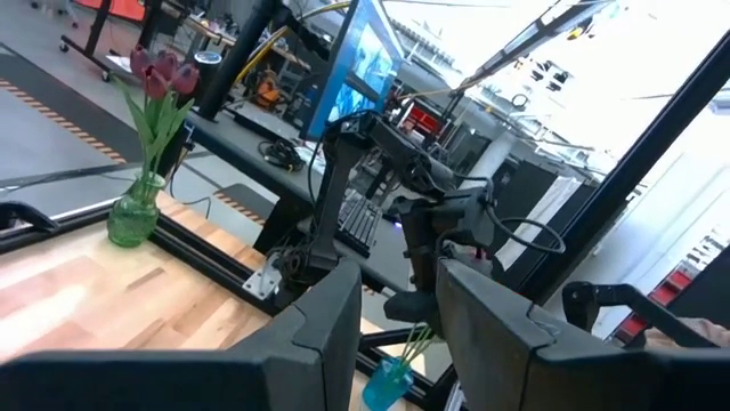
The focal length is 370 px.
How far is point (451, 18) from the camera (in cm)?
469.6
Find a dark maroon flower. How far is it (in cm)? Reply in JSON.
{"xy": [155, 83], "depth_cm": 53.3}
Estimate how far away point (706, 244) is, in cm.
342.8
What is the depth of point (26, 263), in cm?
51.9
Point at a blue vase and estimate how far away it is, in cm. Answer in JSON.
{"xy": [391, 380], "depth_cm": 64.1}
